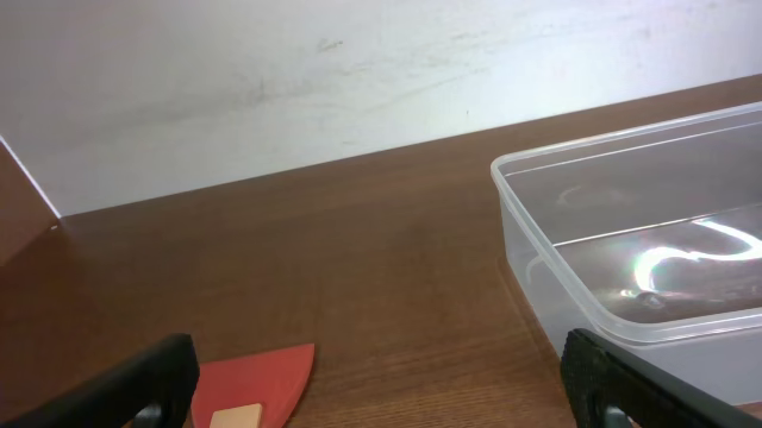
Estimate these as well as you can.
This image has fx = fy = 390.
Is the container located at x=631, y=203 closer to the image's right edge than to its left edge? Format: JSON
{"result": "yes"}
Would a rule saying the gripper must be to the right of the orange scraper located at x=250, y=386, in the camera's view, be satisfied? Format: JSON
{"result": "yes"}
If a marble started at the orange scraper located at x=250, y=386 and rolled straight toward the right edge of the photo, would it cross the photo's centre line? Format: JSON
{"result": "yes"}
